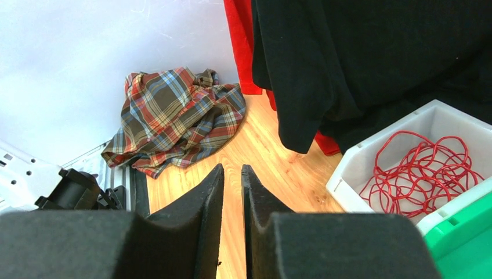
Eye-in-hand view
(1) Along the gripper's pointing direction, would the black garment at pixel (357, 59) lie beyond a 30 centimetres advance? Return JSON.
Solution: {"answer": false}
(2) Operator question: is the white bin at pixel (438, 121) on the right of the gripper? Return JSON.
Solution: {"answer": true}
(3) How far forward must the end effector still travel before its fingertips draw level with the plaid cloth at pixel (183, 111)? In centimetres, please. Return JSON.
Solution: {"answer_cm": 28.3}
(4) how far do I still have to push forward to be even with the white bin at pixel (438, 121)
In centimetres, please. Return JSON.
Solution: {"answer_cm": 14.7}
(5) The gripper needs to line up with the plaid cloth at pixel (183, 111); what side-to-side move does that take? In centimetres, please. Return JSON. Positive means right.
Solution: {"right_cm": -11.6}
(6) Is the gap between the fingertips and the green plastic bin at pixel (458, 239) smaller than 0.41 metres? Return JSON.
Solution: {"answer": true}
